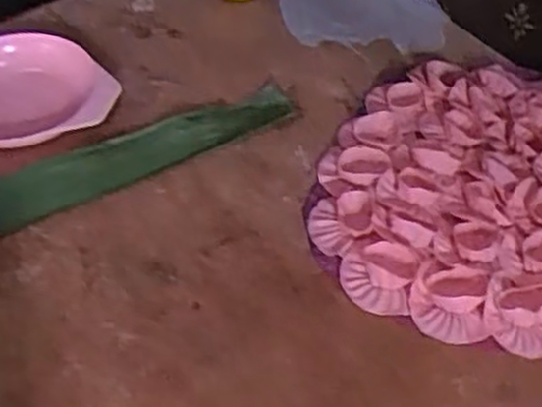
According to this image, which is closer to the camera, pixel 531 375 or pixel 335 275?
pixel 531 375

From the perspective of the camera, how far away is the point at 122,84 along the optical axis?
803 millimetres

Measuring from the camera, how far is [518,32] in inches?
33.61

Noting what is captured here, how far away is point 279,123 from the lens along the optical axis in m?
0.764

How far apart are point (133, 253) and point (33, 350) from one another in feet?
0.357

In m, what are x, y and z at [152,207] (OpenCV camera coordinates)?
(-0.102, 0.004, 0.701)

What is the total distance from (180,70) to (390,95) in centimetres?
21.6

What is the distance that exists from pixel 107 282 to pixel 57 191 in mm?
109

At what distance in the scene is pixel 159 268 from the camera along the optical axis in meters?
0.666

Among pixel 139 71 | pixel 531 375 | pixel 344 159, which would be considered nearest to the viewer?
pixel 531 375

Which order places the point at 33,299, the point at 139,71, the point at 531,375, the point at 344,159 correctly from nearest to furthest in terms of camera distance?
1. the point at 531,375
2. the point at 33,299
3. the point at 344,159
4. the point at 139,71

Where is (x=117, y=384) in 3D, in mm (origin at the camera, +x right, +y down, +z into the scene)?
(-113, 134, 602)

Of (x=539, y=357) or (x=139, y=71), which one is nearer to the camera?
(x=539, y=357)

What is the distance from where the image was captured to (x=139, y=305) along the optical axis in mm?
642

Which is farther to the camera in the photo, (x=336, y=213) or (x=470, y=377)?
(x=336, y=213)

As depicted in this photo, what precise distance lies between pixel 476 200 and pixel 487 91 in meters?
0.155

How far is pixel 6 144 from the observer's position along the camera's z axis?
74.1 centimetres

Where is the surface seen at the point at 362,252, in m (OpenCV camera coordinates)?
(0.076, 0.040, 0.651)

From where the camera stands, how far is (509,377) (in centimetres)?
58.5

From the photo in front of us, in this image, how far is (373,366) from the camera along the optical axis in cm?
59.7

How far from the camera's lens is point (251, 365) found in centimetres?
60.4

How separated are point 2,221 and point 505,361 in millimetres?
433

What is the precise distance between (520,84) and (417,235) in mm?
243
